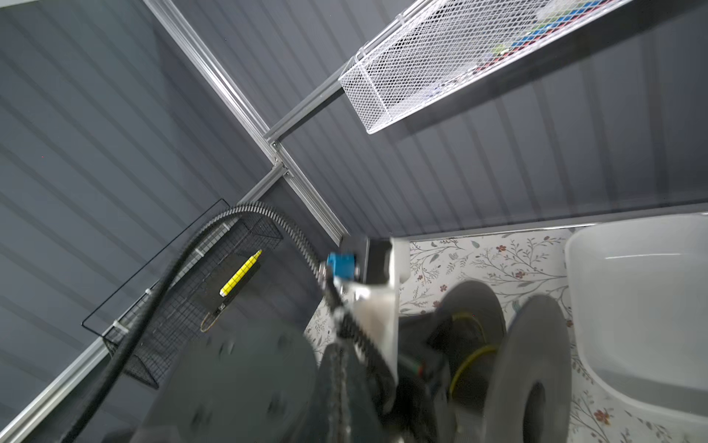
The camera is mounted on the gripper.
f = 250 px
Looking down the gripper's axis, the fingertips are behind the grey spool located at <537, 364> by 7 cm.
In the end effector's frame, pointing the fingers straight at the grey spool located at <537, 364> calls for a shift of 17 cm right and 11 cm down.
